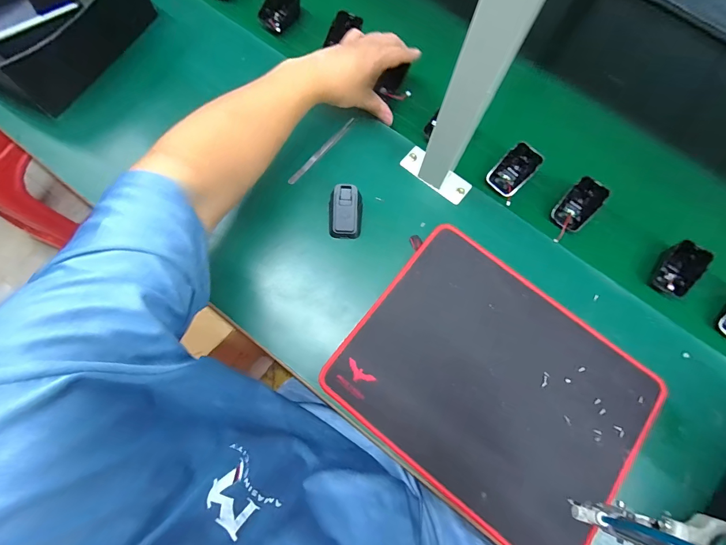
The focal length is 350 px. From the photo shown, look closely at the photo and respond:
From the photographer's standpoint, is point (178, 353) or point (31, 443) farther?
point (178, 353)

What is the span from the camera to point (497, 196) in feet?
1.601

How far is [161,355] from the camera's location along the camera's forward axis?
0.250 meters

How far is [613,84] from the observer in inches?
36.50

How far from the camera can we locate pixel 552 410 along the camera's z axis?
1.367ft

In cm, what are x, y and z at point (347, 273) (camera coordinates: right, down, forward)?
(-2.1, 0.1, 46.4)

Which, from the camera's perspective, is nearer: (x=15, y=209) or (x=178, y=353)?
(x=178, y=353)

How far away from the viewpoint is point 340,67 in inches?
16.47

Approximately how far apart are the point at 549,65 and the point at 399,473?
980mm

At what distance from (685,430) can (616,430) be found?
3.24 inches

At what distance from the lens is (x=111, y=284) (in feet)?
0.782

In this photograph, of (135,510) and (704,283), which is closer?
(135,510)

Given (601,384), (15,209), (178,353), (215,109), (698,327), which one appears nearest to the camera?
(178,353)

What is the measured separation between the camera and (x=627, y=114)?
91.3cm

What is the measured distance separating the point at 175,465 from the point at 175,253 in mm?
157

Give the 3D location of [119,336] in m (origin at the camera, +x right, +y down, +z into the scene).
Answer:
(-0.156, 0.041, 0.224)

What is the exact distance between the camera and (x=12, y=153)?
805 mm

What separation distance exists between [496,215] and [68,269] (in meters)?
0.464

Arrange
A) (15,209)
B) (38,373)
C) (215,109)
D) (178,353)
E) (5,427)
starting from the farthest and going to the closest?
(15,209) > (215,109) > (178,353) > (38,373) > (5,427)

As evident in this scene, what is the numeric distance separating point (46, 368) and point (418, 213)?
16.54 inches

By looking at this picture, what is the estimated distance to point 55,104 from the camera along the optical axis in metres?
0.489

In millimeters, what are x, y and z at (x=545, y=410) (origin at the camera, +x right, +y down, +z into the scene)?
(219, 164, 419)

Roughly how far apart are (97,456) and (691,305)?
65.6cm
